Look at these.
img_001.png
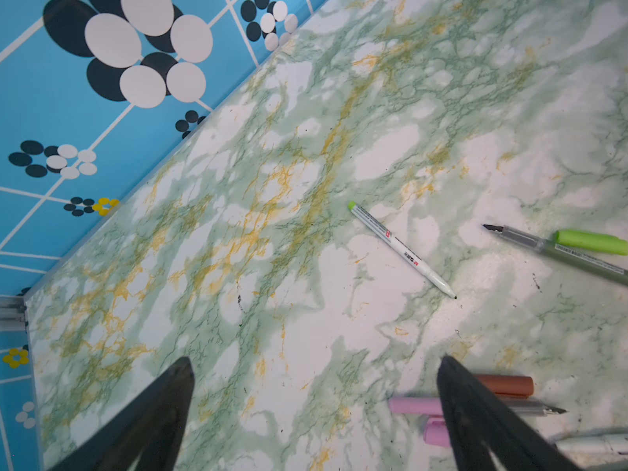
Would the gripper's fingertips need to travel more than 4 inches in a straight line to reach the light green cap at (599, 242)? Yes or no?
yes
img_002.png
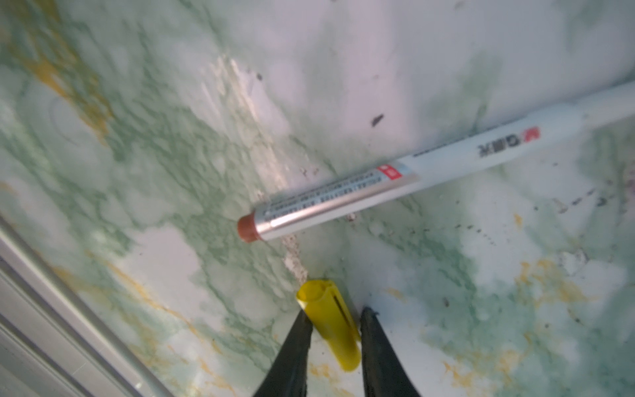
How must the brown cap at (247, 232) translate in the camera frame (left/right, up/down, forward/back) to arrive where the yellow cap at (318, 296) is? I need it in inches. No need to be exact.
1 inch right, 1 inch down and 0 inches forward
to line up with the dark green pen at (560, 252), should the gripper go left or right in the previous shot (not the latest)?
right
